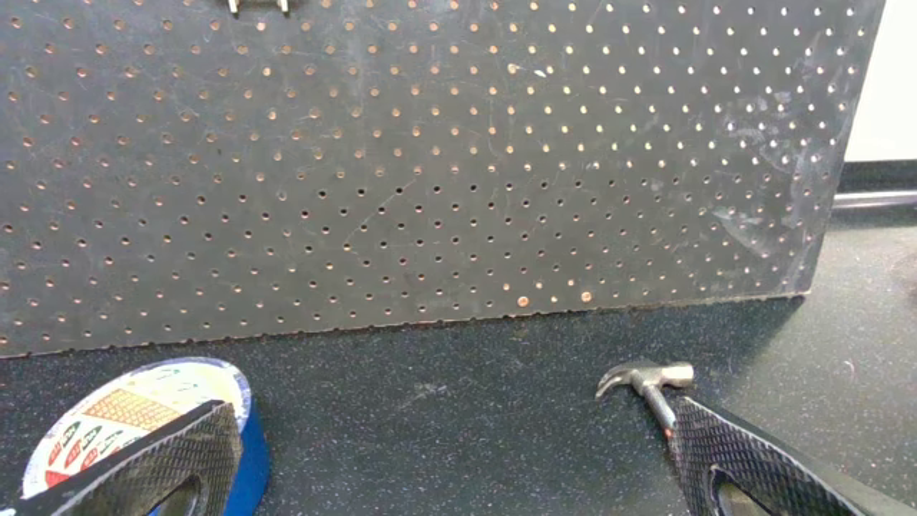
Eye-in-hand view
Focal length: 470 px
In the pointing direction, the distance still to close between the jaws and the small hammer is 15.8 cm.
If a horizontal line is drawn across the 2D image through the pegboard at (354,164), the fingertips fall below it.
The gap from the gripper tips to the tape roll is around 21.6 cm.
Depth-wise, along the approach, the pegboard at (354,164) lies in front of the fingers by 22.7 cm.
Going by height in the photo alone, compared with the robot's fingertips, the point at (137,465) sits lower.
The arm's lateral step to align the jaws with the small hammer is 12.0 cm to the right.
